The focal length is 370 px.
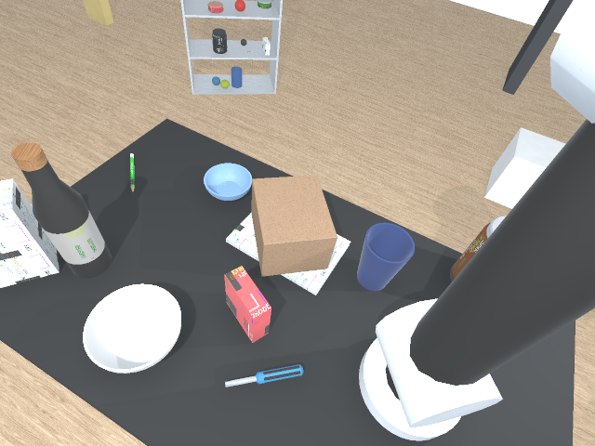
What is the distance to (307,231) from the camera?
0.555 meters

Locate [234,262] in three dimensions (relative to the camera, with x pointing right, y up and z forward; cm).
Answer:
(-10.6, -6.7, 62.5)

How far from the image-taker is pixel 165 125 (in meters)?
0.830

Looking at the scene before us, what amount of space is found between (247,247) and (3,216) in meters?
0.336

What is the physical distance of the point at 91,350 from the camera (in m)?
0.475

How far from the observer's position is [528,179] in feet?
6.243

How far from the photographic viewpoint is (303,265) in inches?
23.61

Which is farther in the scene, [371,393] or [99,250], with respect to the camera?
[99,250]

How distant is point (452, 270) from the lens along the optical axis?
25.36 inches

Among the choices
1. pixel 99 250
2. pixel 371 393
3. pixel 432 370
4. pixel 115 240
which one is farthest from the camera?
pixel 115 240

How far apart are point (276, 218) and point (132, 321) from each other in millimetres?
258

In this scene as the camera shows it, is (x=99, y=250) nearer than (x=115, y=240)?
Yes

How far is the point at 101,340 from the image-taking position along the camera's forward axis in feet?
1.650

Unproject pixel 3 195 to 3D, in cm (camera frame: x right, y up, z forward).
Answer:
(-37.7, 3.5, 47.2)

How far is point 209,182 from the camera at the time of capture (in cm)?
71.3

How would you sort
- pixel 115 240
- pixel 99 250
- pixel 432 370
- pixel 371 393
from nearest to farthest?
pixel 432 370
pixel 371 393
pixel 99 250
pixel 115 240

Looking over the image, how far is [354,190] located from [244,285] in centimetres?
158.4

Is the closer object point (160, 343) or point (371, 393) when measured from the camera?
point (371, 393)

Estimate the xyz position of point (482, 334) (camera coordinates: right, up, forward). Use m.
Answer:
(0.155, -0.094, 0.308)

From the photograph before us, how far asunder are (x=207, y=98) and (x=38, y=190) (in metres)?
2.134

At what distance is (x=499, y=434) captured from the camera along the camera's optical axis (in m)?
0.500

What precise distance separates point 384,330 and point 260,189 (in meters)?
0.290

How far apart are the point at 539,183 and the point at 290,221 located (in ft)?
1.206
